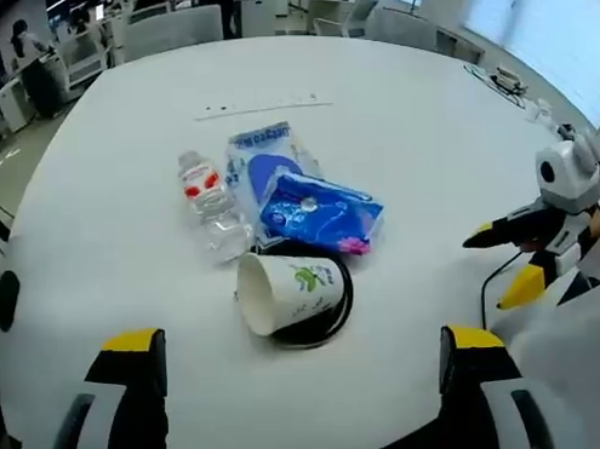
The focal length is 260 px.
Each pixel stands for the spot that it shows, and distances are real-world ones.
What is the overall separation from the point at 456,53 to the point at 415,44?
0.829 m

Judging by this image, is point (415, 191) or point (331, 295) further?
point (415, 191)

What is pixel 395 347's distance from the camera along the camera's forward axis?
24.1cm

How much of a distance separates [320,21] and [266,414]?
2.700 meters

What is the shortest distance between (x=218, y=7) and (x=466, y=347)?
124.3cm

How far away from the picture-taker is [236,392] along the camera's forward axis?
0.677 ft

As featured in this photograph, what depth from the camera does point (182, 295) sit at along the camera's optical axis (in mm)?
257

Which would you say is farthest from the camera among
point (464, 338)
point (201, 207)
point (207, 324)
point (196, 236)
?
point (196, 236)

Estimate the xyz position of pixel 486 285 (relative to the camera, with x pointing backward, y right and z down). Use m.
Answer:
(-0.288, 0.266, 0.089)

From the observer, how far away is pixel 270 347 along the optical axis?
236 millimetres

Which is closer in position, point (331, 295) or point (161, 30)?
point (331, 295)

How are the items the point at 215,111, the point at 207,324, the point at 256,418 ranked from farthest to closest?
1. the point at 215,111
2. the point at 207,324
3. the point at 256,418

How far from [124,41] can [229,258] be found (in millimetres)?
1112

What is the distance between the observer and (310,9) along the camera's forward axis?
2594 mm

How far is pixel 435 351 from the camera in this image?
0.781ft

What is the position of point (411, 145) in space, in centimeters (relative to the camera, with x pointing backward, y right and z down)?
(-44.5, 21.5, -15.1)

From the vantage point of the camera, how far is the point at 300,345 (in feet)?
0.767

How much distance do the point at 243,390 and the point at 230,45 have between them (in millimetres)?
988

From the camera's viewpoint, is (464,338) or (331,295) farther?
(331,295)

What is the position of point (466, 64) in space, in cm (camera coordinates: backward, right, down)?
(-101.6, 94.8, -90.9)

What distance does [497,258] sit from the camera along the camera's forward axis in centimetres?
31.4

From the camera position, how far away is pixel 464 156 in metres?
0.451

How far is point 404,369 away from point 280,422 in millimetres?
140
